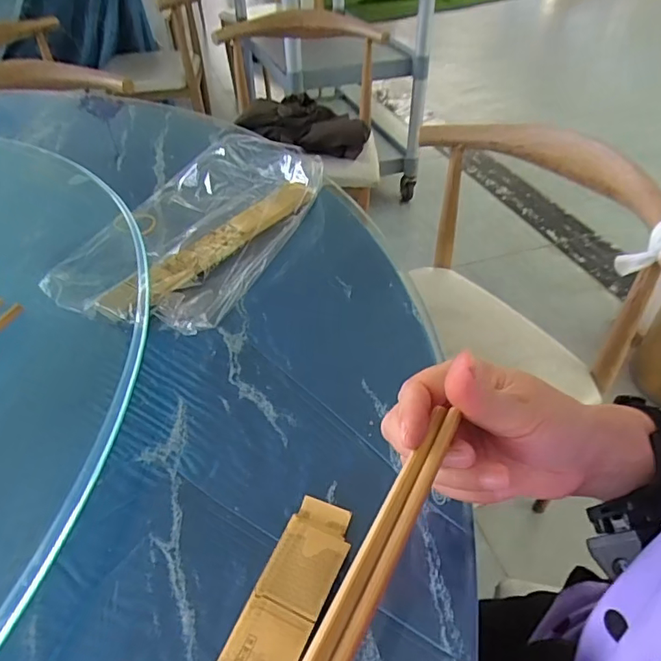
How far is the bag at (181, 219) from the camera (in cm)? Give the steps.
Opposite edges: (107, 318), (314, 155)
Real size ≈ 26.2 cm
Size in the image = sqrt((314 - 107)^2 + (318 - 155)^2) = 263 px
Focal length ≈ 520 px
Depth = focal length * real size / size in the image = 520 * 26.2 / 263 = 51.8 cm
